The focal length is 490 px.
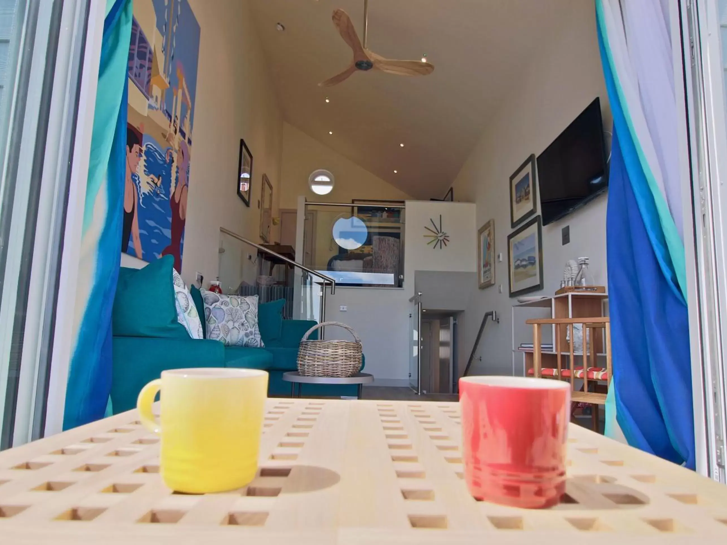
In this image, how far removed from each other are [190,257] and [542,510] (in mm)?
3856

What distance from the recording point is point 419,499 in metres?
0.40

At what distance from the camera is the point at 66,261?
4.12 ft

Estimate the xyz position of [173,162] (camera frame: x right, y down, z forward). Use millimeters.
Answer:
(-1313, -758, 3415)

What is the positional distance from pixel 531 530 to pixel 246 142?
5.98 meters

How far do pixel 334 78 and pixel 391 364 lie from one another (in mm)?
3661

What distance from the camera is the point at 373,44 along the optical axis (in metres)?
5.73

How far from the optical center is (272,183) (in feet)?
26.5

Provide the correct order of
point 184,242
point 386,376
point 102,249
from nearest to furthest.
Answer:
point 102,249 → point 184,242 → point 386,376

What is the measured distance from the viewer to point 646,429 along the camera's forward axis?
1764mm

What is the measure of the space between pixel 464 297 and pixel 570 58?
146 inches

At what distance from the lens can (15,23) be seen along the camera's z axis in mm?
1178

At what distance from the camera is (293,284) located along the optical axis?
5650 millimetres

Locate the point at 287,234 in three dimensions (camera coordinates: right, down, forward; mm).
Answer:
(-1498, -755, 9722)

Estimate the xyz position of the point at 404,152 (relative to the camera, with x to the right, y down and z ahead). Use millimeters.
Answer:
(676, -1965, 8100)

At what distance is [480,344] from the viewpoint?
6.07 m

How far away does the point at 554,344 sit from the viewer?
3236 millimetres

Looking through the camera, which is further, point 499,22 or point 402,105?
point 402,105

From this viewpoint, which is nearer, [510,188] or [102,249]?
[102,249]

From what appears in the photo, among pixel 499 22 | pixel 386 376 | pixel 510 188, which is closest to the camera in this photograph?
pixel 499 22

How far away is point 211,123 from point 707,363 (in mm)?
4098

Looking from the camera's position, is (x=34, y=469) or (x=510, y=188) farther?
(x=510, y=188)

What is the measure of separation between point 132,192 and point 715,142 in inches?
108
